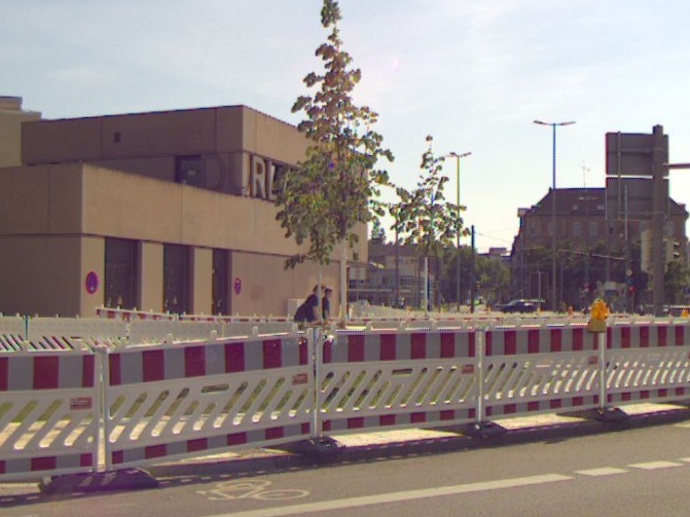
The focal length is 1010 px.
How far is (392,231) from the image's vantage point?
29.6 metres

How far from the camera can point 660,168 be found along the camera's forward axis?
2940 centimetres

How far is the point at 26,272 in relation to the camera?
2519cm

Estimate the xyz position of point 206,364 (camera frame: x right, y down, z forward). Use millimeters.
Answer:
(-1201, 871, 8607)

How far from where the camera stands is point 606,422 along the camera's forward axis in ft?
38.6

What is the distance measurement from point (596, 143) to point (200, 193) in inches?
460

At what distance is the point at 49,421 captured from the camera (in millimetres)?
10934

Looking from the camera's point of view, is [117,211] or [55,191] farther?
[117,211]

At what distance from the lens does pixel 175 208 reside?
1154 inches

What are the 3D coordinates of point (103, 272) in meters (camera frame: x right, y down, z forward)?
(-6.45, 0.35, 26.40)

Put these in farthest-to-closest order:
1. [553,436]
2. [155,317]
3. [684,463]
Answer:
1. [155,317]
2. [553,436]
3. [684,463]

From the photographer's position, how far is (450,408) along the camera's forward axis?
10514 millimetres

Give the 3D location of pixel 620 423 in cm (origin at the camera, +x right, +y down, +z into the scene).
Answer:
(304, 177, 1157)

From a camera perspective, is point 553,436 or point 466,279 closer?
point 553,436

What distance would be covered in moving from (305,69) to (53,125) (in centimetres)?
2253

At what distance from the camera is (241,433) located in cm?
887

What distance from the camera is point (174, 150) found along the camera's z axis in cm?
3446

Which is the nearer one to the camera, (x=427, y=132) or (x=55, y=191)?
(x=55, y=191)

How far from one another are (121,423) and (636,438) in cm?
526

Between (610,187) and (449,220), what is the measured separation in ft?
15.0

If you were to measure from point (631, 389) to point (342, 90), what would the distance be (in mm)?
6416

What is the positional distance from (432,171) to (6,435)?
2084 centimetres

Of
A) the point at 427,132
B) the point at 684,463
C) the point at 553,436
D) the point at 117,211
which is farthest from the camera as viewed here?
the point at 427,132
